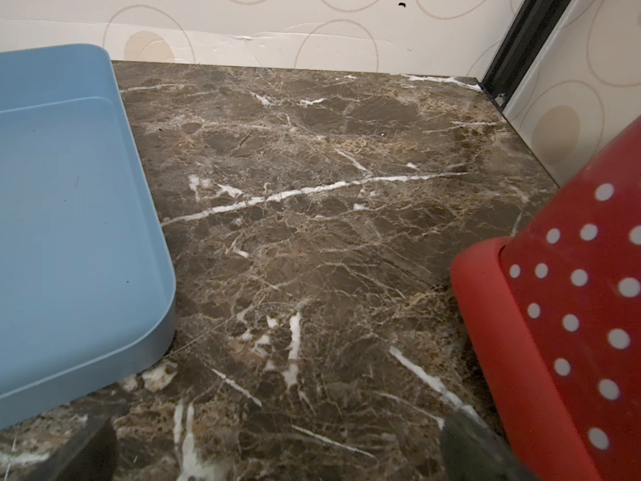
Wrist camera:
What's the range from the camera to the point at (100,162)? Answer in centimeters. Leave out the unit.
23.4
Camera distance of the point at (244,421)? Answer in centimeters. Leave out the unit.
15.4
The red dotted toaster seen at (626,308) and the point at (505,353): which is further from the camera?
point at (505,353)
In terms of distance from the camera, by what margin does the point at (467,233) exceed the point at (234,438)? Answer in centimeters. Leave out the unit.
10.7
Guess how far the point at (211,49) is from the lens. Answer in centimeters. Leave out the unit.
38.1
